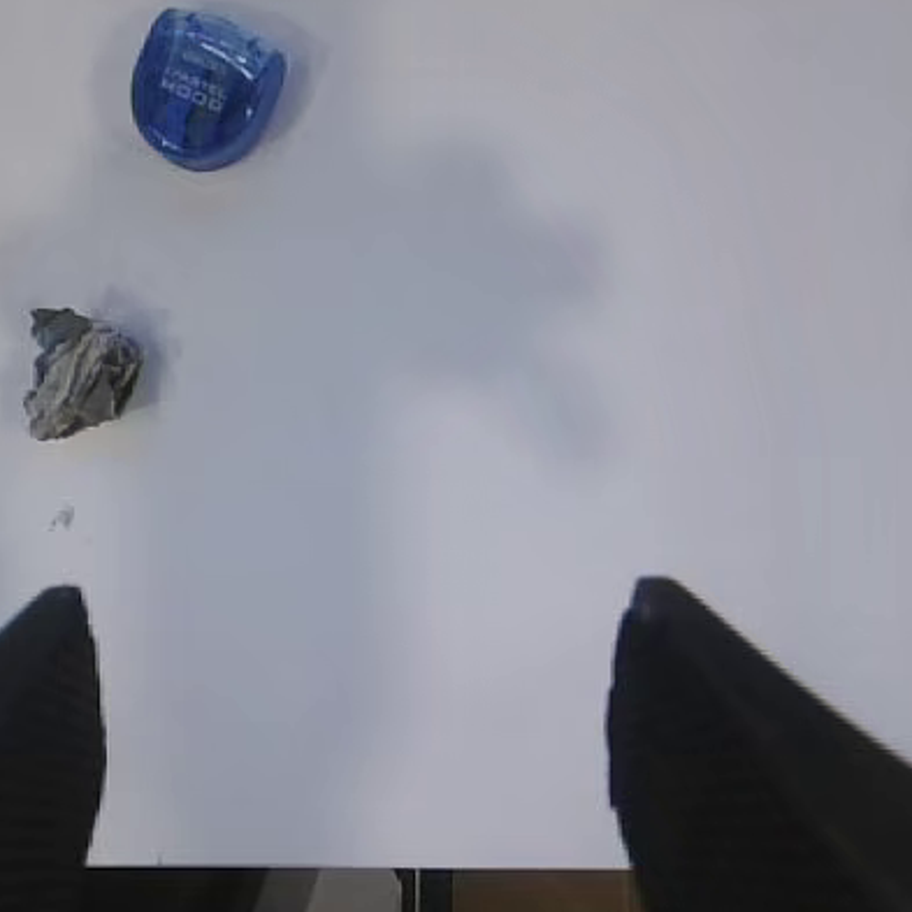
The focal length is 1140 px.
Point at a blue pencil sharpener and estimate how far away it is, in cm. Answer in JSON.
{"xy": [205, 84], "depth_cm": 30.1}
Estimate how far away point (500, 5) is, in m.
0.31
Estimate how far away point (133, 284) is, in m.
0.32
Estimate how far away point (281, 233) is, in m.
0.32
